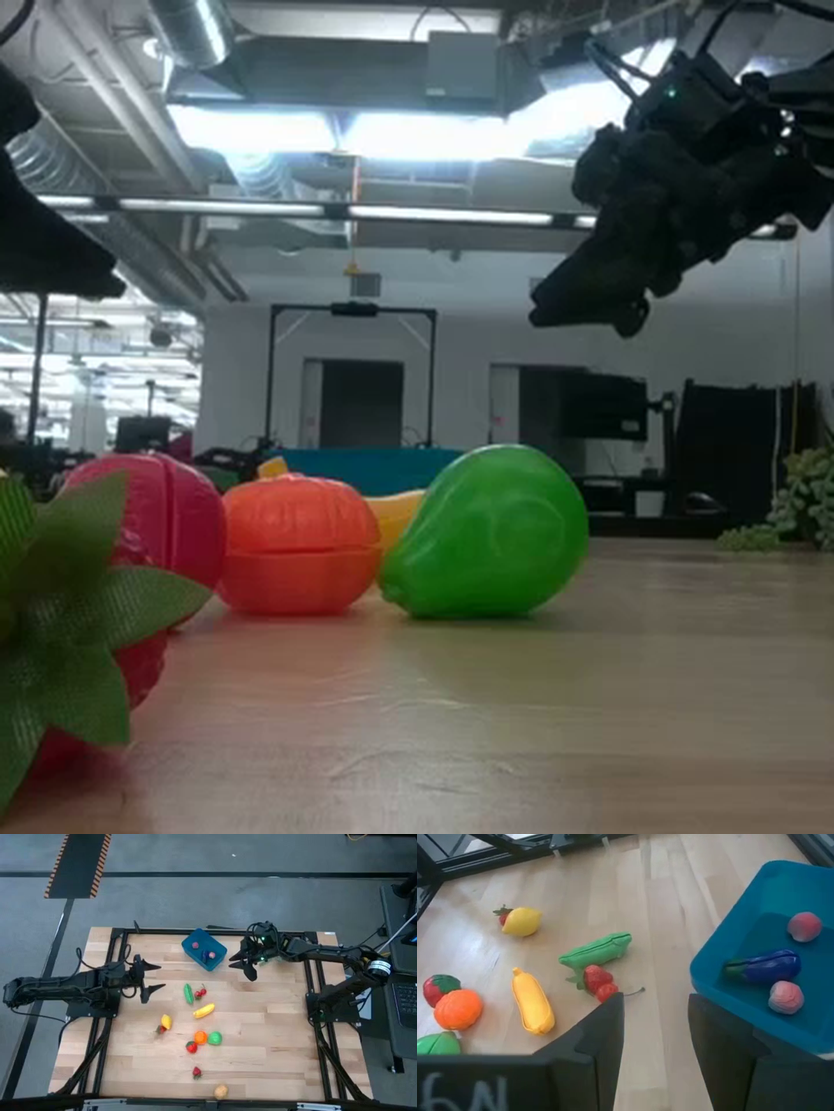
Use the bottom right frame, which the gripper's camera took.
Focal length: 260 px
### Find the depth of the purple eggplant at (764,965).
The purple eggplant at (764,965) sits about 254 mm away.

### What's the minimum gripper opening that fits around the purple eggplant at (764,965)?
Around 28 mm across.

